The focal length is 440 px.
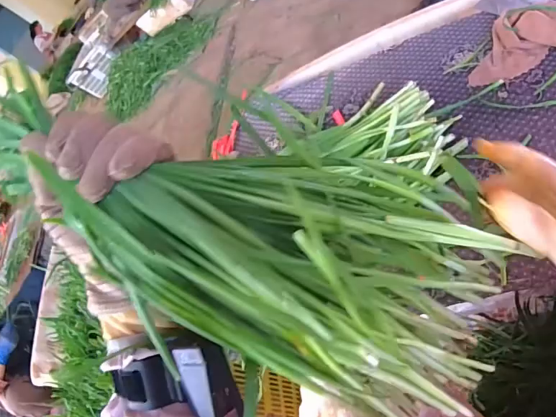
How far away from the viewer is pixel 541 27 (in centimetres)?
48.6

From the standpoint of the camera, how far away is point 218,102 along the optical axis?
1787 millimetres

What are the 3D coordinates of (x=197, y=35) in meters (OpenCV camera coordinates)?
(-0.481, -0.964, 2.320)

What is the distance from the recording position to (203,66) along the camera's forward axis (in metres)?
2.078

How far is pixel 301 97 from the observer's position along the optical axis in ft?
2.532

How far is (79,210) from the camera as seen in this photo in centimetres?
22.6

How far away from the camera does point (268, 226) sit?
240mm

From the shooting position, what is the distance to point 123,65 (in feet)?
8.039

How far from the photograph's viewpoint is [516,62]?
50.9cm

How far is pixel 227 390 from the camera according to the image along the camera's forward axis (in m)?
0.258
